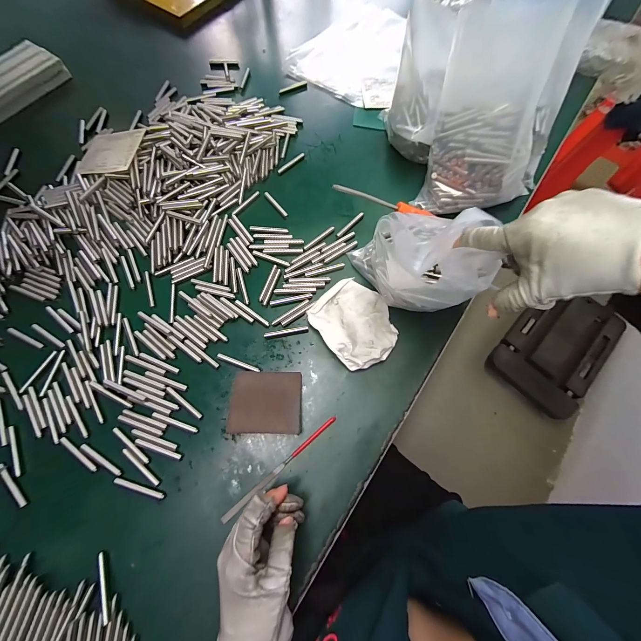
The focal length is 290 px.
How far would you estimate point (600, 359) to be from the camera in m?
1.07

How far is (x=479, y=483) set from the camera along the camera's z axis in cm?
104.6

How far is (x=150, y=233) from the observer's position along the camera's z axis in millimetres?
438

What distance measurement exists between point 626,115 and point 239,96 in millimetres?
1344

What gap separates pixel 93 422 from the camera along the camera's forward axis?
0.35 metres

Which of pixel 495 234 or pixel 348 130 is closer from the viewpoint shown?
pixel 495 234

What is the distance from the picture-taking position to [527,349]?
42.51 inches

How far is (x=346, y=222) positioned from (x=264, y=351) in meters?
0.23

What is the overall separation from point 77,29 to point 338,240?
77.1 cm

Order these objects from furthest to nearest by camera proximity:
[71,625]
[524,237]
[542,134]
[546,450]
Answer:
[546,450] → [542,134] → [71,625] → [524,237]

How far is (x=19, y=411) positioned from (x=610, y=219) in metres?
0.61

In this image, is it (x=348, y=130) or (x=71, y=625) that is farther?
(x=348, y=130)

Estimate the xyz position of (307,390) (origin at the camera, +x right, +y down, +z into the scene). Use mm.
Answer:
(-17, 88, 366)

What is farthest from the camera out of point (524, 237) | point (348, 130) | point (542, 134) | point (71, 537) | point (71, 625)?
point (348, 130)

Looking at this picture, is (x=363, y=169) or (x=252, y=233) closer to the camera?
(x=252, y=233)

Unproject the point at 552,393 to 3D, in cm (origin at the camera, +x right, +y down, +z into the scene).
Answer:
(84.5, 26.8, 106.0)

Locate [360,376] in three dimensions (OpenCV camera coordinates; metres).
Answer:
(0.050, 0.070, 0.365)

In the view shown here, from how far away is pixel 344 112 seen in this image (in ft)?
1.78

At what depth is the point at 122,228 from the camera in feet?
1.47

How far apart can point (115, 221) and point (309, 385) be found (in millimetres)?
399

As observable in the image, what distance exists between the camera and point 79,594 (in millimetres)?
292

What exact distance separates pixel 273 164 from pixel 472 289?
382 mm

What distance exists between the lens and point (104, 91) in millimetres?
576
